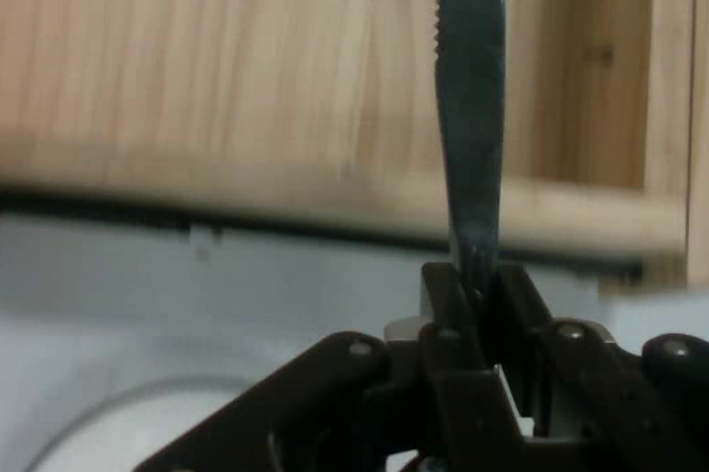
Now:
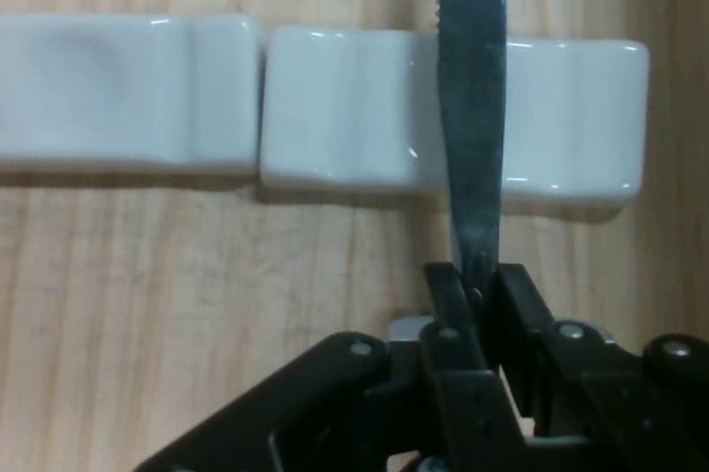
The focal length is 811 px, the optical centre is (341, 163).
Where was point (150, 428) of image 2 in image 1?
[259, 16]
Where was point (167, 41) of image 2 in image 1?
out of view
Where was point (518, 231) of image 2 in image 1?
out of view
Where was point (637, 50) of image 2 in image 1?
out of view
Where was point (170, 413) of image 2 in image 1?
[270, 10]
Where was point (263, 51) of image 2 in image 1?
out of view
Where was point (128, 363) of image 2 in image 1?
out of view
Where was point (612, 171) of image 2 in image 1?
out of view
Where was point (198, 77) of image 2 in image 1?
out of view
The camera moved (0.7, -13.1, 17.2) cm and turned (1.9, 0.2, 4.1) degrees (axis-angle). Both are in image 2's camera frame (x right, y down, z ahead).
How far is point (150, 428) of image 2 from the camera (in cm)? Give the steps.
Same point in image 1: (259, 16)
Lens distortion: small
With the camera's turn undone = (259, 16) rotated by (-1.9, -0.2, -4.1) degrees = (247, 50)
Disparity in y = 50 - 428 = -378 px
Pixels from centre = 50 - 163 = -113 px
Depth = (focal length × move down - pixels from centre × move ahead) / disparity = (811 × (-13.1) - (-113) × 17.2) / (-378) = (-10624.1 - (-1943.6)) / (-378) = -8680.5 / (-378) = 23.0 cm
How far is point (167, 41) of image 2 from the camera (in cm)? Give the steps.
Same point in image 1: out of view, so can't triangulate
Depth ≈ 23.6 cm
